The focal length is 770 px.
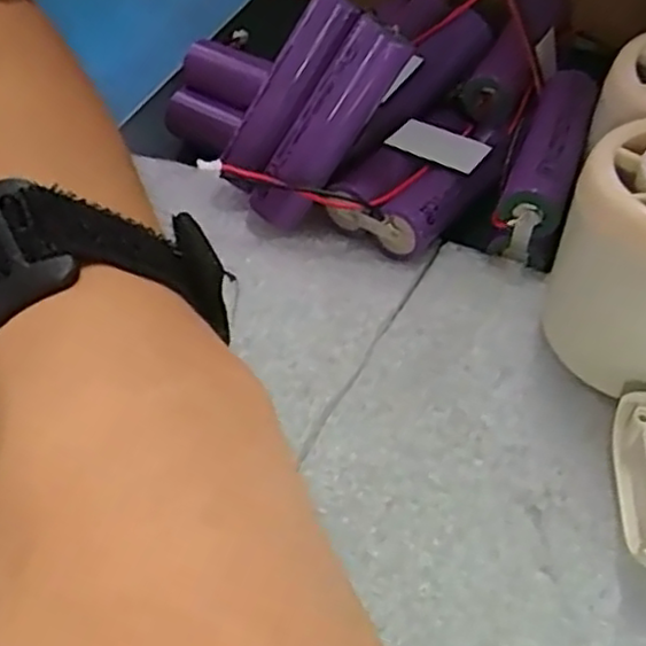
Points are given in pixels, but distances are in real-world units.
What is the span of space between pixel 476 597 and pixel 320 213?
125 millimetres

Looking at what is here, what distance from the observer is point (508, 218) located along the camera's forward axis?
0.225 metres

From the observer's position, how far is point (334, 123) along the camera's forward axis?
223mm

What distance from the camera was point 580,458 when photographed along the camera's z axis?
19.0 centimetres

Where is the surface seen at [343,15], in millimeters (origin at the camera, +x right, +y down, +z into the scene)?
(6, -87, 218)

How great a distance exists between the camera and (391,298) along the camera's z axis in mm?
223

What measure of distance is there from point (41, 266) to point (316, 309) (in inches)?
3.70

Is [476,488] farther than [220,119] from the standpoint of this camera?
No

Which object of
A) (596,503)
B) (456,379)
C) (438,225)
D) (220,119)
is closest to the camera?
(596,503)

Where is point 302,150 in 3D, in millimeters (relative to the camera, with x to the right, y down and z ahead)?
(-6, -51, 229)

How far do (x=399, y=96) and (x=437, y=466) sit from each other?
0.435 feet

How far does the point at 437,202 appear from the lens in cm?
23.3

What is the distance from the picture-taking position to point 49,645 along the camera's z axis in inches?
3.76

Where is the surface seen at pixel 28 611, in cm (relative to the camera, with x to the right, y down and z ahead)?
(-3.7, 3.6, 9.8)

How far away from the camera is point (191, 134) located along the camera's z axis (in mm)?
281

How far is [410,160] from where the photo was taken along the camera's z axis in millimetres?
244

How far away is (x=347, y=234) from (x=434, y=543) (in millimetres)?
101

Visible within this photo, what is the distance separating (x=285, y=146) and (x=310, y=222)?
2.6 cm

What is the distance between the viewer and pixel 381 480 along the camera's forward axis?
0.187 m

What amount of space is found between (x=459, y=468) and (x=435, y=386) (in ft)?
0.082

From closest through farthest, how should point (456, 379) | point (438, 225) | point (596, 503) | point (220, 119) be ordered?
point (596, 503) → point (456, 379) → point (438, 225) → point (220, 119)

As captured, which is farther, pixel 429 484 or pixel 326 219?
pixel 326 219

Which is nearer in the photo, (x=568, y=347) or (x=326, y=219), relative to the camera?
(x=568, y=347)
